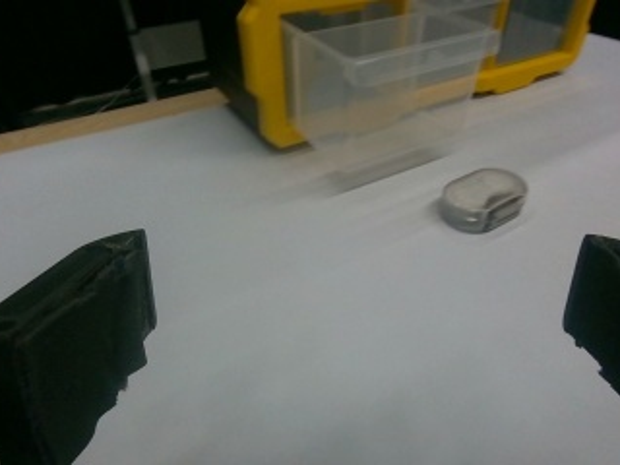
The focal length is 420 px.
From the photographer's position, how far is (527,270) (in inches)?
9.94

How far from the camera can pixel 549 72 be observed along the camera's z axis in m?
0.468

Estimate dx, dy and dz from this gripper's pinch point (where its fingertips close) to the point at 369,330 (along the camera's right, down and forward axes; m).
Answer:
(0.019, 0.045, 0.111)

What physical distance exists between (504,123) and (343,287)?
0.863 ft

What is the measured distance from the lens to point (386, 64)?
0.248 metres

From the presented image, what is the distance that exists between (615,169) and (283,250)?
0.913ft

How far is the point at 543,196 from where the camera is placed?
12.11 inches

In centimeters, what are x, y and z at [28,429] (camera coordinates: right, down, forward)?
(-3.9, 2.7, 5.9)

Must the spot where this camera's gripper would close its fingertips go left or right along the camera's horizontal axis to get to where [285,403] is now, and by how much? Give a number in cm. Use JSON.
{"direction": "left", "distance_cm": 2.3}

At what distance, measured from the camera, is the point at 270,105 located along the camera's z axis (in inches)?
12.96

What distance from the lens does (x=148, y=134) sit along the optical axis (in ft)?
1.315

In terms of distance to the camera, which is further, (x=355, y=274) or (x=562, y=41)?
(x=562, y=41)

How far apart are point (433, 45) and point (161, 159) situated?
0.236 meters

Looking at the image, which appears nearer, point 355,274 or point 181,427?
point 181,427

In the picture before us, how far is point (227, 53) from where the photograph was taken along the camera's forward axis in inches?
14.26

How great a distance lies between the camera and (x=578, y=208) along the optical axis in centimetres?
29.6

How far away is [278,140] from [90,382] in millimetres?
299

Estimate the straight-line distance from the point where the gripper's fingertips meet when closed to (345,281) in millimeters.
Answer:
139

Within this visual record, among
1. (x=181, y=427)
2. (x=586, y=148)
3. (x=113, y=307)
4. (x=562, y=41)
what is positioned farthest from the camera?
(x=562, y=41)

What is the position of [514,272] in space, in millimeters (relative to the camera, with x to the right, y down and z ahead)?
(124, 24, 252)

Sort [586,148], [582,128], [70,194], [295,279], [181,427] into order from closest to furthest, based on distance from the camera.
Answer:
[181,427]
[295,279]
[70,194]
[586,148]
[582,128]

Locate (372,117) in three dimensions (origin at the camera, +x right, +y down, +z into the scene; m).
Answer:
(0.041, -0.076, 0.275)

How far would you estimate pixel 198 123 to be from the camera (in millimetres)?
417

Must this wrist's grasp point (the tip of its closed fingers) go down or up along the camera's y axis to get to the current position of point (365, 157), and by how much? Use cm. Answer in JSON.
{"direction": "up", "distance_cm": 6.1}

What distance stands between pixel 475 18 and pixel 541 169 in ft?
0.540

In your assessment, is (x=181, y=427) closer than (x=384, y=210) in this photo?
Yes

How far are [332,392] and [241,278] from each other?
92 mm
